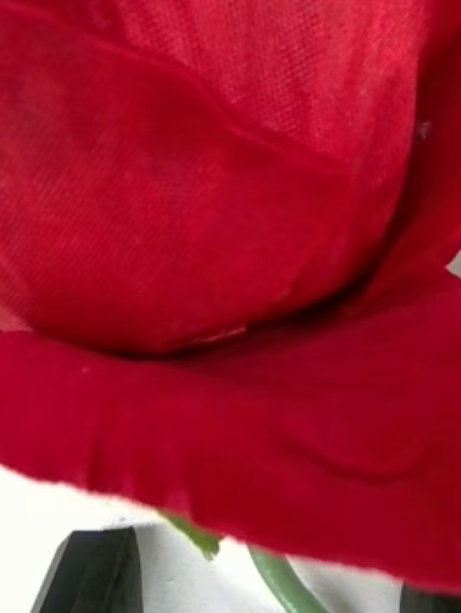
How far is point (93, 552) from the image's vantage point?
3.93 inches

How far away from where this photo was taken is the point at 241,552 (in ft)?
0.370

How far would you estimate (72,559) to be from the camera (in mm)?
99

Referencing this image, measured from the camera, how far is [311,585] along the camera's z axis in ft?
0.369

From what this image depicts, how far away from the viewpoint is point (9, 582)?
0.378ft

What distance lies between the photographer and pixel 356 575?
0.366 ft

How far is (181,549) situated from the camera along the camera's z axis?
113 millimetres

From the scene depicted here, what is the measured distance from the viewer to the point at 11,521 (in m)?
0.114

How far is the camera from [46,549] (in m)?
0.114
